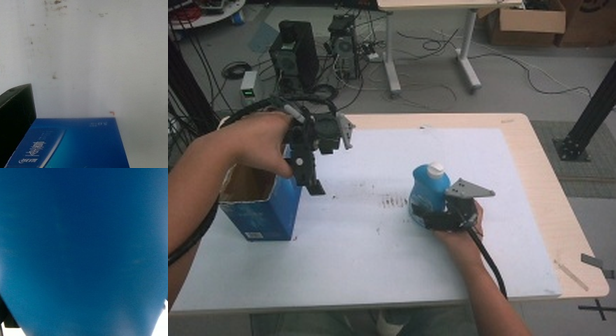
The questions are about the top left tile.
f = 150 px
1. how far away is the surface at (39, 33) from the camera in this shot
28.5 cm
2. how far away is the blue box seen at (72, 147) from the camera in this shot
21.7 cm
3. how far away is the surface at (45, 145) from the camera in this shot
22.3 cm
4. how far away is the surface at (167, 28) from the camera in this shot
26.6 cm
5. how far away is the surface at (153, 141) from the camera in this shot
31.7 cm
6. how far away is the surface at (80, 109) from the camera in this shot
31.2 cm
